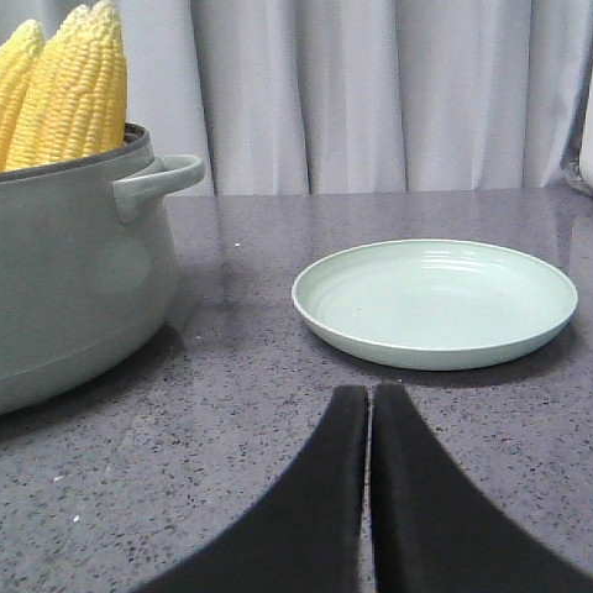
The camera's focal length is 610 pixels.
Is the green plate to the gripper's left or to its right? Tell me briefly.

Looks like right.

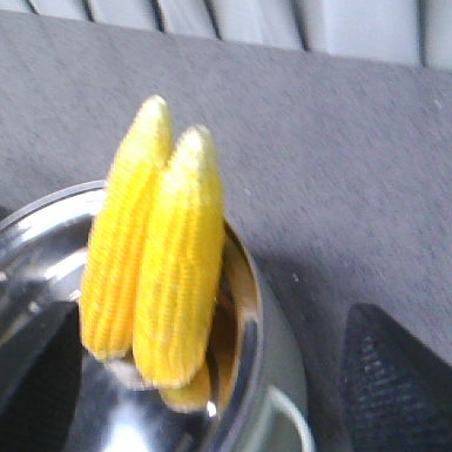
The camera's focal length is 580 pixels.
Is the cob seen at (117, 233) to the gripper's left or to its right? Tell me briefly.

Looks like left.

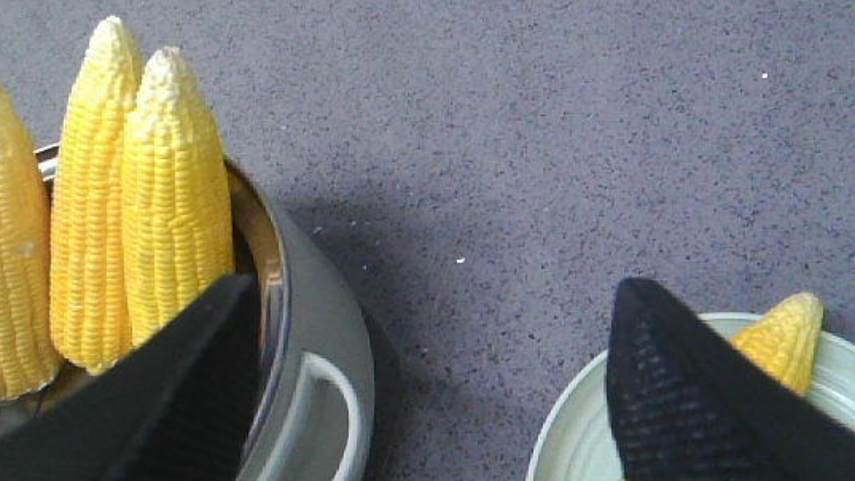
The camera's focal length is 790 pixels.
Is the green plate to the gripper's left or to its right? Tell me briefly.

Looks like right.

